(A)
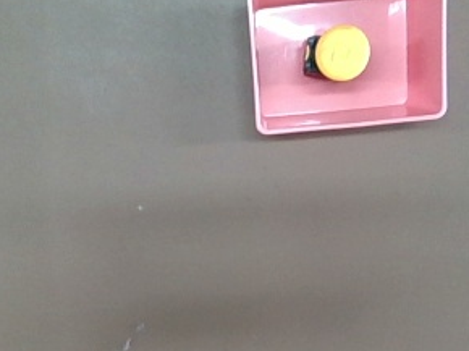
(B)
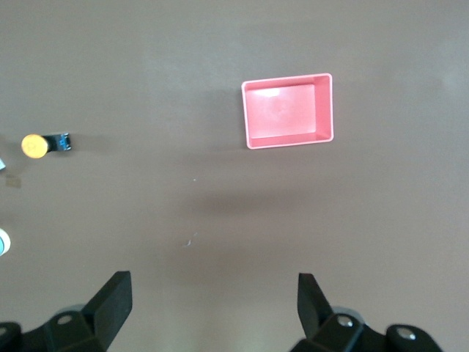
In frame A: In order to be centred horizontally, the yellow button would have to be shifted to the left.
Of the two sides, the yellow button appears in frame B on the left.
